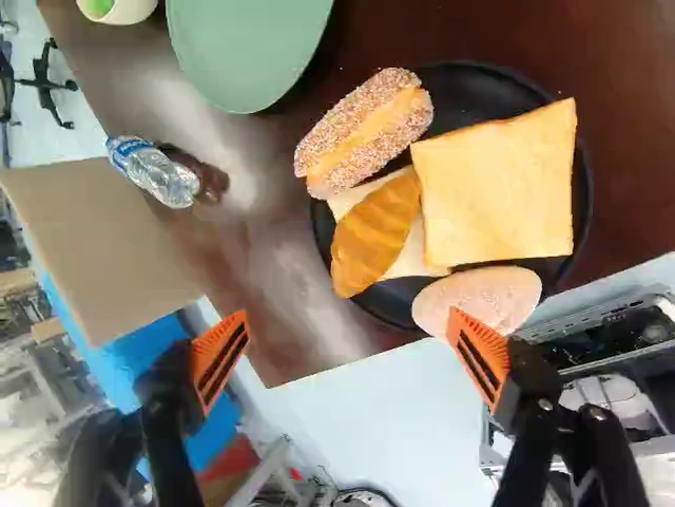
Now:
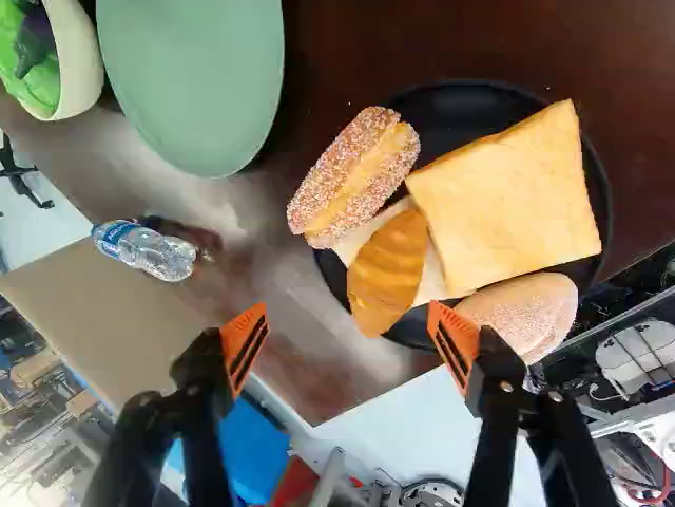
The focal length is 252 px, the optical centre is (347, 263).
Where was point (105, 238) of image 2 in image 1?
[118, 149]
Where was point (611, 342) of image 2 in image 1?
[572, 386]
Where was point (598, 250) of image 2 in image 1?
[569, 252]
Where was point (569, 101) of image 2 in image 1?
[571, 101]
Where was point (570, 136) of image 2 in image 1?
[565, 134]
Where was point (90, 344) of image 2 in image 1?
[73, 254]
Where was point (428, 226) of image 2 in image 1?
[421, 195]
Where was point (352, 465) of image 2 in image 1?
[295, 456]
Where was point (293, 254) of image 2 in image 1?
[292, 206]
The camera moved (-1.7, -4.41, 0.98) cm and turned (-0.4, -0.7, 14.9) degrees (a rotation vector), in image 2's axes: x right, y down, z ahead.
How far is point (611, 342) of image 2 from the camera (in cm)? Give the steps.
Match in image 1: (572, 386)
Lens distortion: too large to triangulate
Depth ≈ 56.4 cm
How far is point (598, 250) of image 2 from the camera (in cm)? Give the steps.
Match in image 1: (569, 252)
Lens distortion: too large to triangulate
Depth ≈ 17.6 cm
